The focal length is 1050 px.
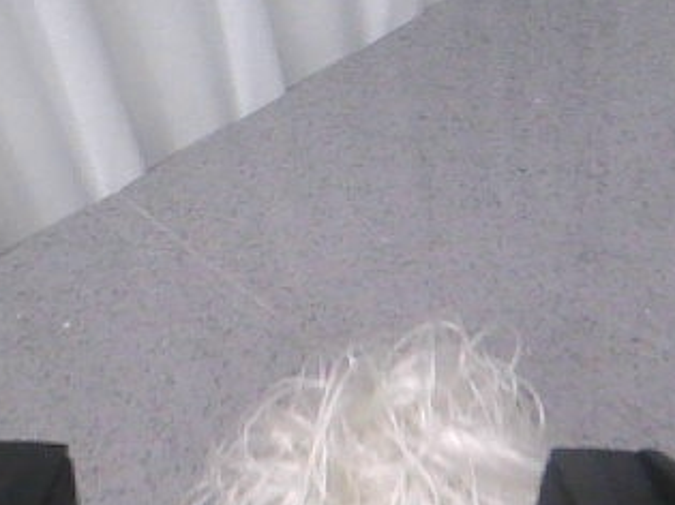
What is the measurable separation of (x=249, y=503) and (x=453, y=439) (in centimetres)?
9.6

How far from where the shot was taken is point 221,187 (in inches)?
29.44

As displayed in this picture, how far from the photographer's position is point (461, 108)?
781 millimetres

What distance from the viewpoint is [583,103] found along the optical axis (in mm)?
761

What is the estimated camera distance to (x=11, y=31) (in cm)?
67.8

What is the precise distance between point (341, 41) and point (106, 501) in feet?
1.500

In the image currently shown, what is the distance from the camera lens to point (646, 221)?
0.655m

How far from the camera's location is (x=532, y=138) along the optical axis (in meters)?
0.738

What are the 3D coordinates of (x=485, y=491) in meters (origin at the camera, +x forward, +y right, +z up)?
(0.402, 0.056, -0.091)

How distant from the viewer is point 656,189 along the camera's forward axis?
677 millimetres

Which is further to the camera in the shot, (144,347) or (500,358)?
(144,347)

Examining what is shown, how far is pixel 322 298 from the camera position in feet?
2.107

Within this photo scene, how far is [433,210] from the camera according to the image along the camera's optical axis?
0.692 m

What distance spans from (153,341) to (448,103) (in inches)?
11.70

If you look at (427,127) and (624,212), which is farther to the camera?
(427,127)

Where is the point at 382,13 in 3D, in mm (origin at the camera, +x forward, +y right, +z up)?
(870, 37, 196)

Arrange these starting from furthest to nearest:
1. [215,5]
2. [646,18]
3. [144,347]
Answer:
[646,18], [215,5], [144,347]

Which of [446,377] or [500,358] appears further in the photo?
[500,358]

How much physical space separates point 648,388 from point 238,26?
399 millimetres

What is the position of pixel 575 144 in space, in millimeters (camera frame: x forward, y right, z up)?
(727, 163, 74)

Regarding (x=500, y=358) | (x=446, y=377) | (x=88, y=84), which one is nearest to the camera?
(x=446, y=377)

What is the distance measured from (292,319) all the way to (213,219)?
0.125 m

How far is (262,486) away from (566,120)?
16.35 inches
